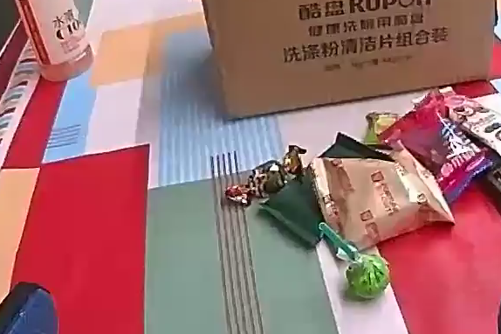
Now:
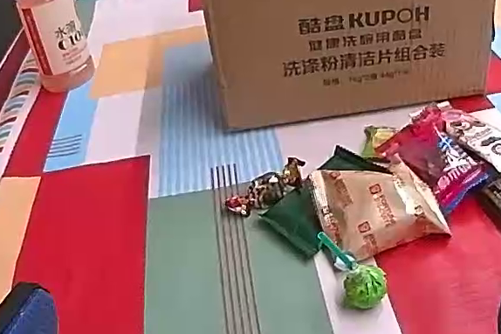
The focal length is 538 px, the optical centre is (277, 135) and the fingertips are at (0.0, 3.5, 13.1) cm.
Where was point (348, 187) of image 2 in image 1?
[350, 175]
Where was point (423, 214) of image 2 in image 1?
[426, 202]
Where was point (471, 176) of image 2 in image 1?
[475, 163]
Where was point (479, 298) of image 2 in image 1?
[484, 289]
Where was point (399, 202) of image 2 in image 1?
[401, 190]
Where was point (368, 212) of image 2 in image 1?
[370, 201]
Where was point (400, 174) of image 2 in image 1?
[402, 161]
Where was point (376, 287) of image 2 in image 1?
[379, 277]
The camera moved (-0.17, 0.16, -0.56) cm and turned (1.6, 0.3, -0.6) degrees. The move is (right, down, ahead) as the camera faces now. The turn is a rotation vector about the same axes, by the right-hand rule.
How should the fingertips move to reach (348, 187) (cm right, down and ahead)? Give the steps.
Match in image 1: (350, 175)
Lens distortion: small
Without the rotation = (350, 175) rotated by (-1.6, -0.3, 0.6) degrees = (347, 191)
Disparity in y = 191 - 187 = 4 px, too small to triangulate
Estimated depth: about 33.6 cm
Right of the camera = (x - centre x) * depth / focal length = (348 - 277) * 33.6 / 538 = 4.4 cm
Down from the camera = (y - centre y) * depth / focal length = (187 - 135) * 33.6 / 538 = 3.2 cm
Offset = (right, down, depth) - fingertips = (4.4, 3.2, 33.6) - (0.0, 3.5, 13.1) = (4.4, -0.3, 20.5) cm
Would the fingertips close on that exact spot? no
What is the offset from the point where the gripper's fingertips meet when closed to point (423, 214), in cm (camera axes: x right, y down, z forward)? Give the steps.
Match in image 1: (426, 202)
Lens distortion: small
Without the rotation = (426, 202) rotated by (-1.6, -0.3, 0.6) degrees = (423, 219)
Disparity in y = 219 - 214 = 5 px, too small to triangulate
Estimated depth: about 32.4 cm
Right of the camera: about 9.1 cm
Down from the camera: about 5.0 cm
Offset = (right, down, depth) - fingertips = (9.1, 5.0, 32.4) - (0.0, 3.5, 13.1) = (9.1, 1.5, 19.3) cm
Would the fingertips close on that exact spot? no
